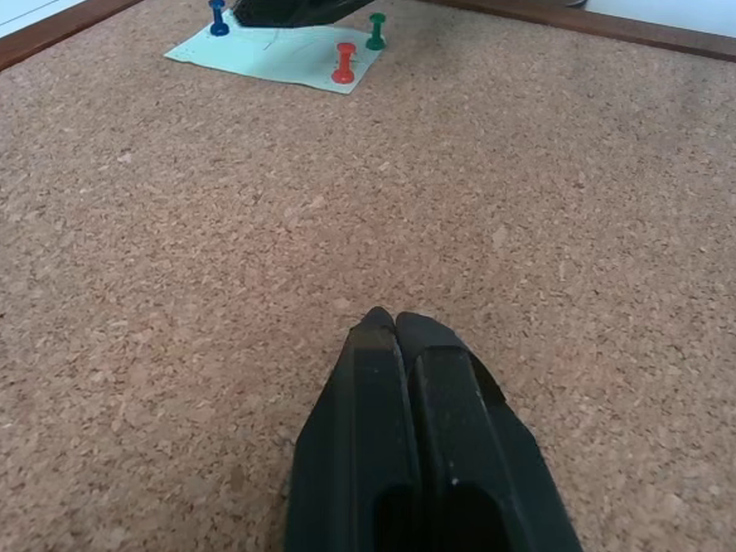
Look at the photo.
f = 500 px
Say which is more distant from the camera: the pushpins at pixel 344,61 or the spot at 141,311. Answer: I'd go with the pushpins at pixel 344,61.
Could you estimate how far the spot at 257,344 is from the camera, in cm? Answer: 10.5 cm.
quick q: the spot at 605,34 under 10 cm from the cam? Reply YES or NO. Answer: NO
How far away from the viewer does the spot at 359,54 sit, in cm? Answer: About 19.6 cm from the camera.
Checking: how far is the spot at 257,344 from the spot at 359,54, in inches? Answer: Looks like 5.4 in.
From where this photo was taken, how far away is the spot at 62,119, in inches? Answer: Depth: 6.3 in.
